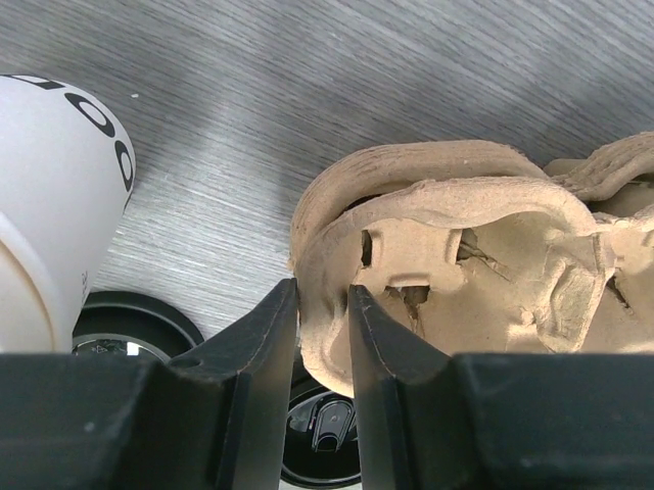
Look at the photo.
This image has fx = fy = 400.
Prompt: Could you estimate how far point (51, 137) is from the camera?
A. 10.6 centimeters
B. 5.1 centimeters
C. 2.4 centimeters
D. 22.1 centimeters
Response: A

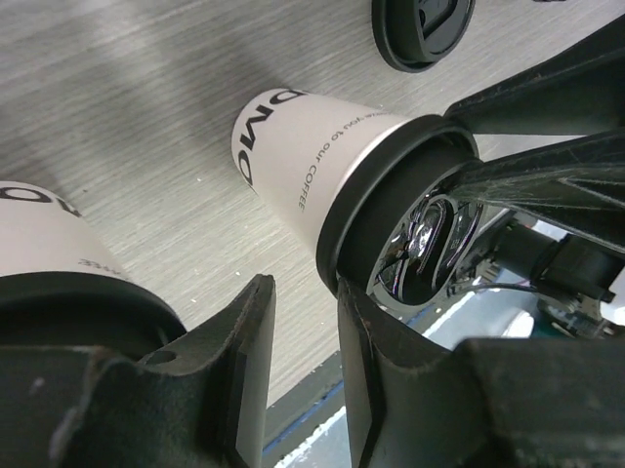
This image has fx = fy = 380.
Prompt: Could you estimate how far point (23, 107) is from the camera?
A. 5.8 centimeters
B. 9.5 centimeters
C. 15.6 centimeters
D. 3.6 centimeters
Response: C

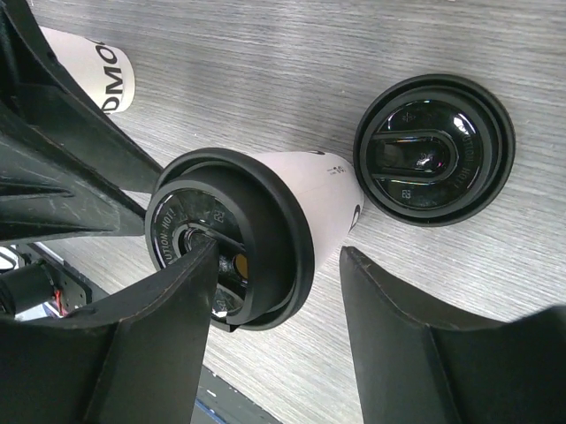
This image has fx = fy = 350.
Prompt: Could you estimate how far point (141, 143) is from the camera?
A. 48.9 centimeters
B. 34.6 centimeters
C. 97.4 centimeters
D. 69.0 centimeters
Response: B

